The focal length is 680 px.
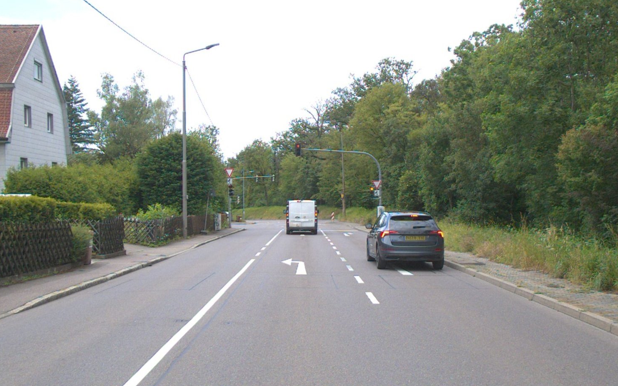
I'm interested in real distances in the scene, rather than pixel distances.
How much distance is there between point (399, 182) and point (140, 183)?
27531 millimetres

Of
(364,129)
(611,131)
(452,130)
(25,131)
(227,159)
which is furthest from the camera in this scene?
(364,129)

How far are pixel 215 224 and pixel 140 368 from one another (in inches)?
1563

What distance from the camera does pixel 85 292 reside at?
1357 centimetres

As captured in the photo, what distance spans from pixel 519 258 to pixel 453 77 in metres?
34.0

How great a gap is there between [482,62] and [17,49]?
27.2m

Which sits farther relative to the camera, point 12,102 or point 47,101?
point 47,101

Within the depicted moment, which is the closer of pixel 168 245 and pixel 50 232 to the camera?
pixel 50 232

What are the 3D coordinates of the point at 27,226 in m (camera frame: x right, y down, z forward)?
(-6.10, 0.70, 14.79)

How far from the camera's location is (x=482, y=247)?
20.7m

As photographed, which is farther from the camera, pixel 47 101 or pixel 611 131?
pixel 47 101

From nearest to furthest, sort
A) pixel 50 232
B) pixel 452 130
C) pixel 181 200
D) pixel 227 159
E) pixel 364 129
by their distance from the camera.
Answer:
1. pixel 50 232
2. pixel 181 200
3. pixel 452 130
4. pixel 227 159
5. pixel 364 129

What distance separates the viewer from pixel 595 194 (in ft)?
74.2

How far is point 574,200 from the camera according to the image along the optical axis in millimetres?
27280

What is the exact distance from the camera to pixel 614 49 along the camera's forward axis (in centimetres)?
2762

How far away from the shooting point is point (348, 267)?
59.6ft

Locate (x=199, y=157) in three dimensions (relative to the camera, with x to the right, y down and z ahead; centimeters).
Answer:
(-619, -192, 3861)

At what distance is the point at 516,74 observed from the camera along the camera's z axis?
27731 mm

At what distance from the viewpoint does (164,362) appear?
694 cm

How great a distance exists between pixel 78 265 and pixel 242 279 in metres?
5.39

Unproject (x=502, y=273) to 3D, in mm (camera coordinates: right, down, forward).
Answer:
(4377, 1743, 15343)

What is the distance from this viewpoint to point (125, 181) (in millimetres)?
38698

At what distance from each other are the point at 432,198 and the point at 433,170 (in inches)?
82.9
